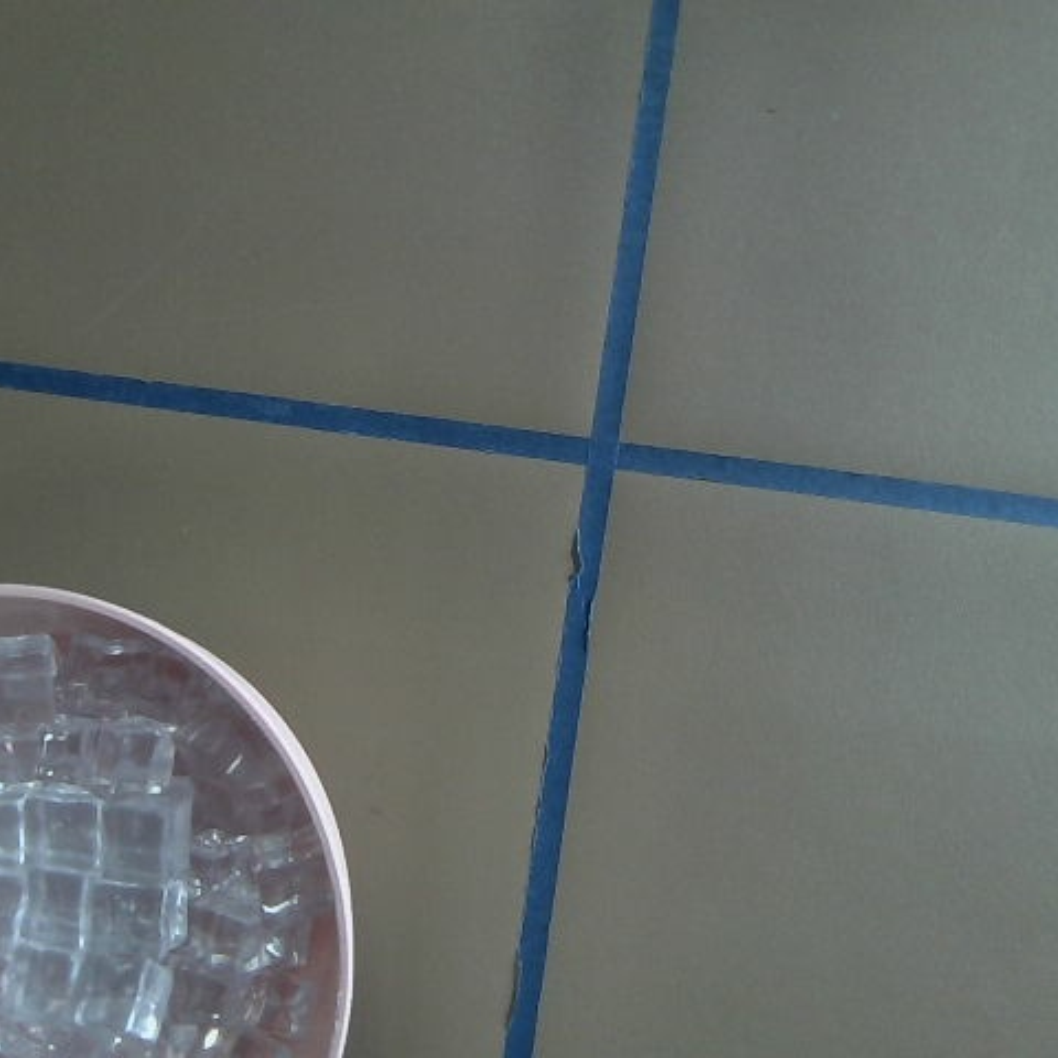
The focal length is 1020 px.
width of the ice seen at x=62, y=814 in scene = 2.3 centimetres
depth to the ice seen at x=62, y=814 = 31.7 centimetres
